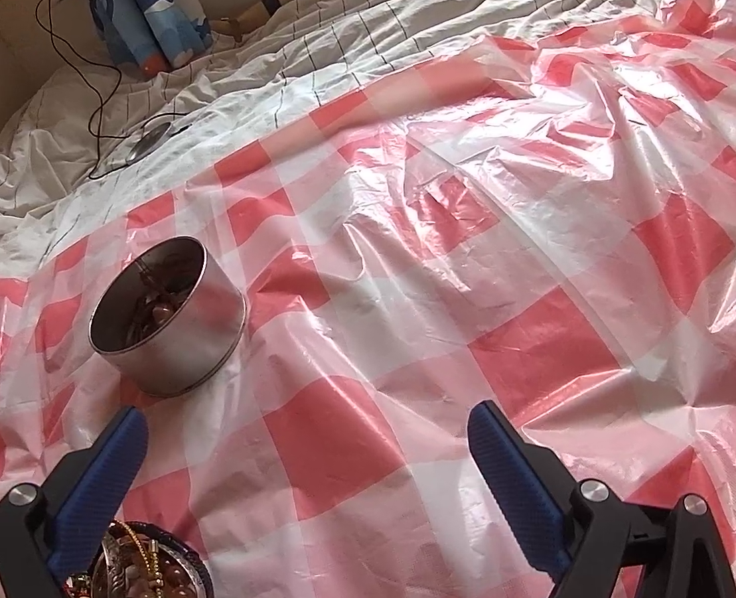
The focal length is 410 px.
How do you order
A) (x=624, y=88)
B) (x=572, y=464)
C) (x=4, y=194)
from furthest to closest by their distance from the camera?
(x=4, y=194), (x=624, y=88), (x=572, y=464)

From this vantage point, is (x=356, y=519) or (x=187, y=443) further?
(x=187, y=443)

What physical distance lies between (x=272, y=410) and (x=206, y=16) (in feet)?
3.19

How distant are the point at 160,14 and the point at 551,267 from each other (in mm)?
920

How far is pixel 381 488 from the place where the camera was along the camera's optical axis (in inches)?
5.63

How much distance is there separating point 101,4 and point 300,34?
1.544 ft

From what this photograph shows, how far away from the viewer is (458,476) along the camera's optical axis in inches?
5.54

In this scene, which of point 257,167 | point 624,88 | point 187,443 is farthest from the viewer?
point 257,167

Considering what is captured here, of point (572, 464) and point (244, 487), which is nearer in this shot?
point (572, 464)

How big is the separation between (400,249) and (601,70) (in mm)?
284

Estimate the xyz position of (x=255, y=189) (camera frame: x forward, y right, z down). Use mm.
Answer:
(351, -100, -100)

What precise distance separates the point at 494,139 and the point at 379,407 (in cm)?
21.9

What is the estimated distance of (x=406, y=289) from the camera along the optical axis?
21.8 cm

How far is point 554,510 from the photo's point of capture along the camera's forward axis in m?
0.07

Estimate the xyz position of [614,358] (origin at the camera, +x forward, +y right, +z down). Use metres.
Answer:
(0.161, 0.114, 0.026)

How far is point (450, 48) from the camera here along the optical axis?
0.45 meters

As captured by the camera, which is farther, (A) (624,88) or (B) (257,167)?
(B) (257,167)

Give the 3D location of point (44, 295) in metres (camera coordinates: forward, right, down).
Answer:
(0.342, -0.350, -0.003)

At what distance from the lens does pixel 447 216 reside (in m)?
0.25

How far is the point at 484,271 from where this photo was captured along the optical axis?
214mm

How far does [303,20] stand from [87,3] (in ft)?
2.12

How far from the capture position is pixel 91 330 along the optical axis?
22.2cm

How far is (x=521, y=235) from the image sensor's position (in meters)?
0.22
